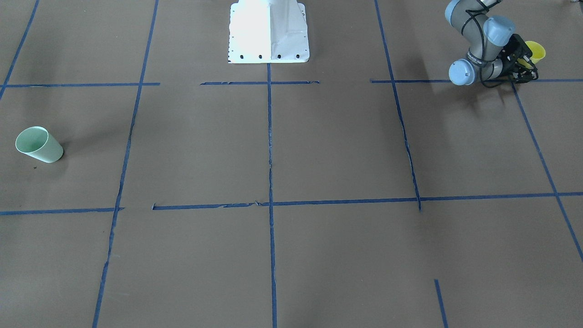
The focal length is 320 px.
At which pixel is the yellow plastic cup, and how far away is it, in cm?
(539, 53), 95.3 cm
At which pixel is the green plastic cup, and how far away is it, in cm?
(36, 141), 83.4 cm
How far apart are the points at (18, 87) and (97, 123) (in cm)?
27.7
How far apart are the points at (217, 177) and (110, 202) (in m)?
0.28
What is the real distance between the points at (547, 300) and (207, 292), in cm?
81.9
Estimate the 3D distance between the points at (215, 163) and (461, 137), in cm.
72.9
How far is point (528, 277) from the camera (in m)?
0.78
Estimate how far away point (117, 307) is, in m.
0.72
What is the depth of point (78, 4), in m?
1.09
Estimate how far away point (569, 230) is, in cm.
84.5
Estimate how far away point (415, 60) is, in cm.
106.6
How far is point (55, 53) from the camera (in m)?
1.01
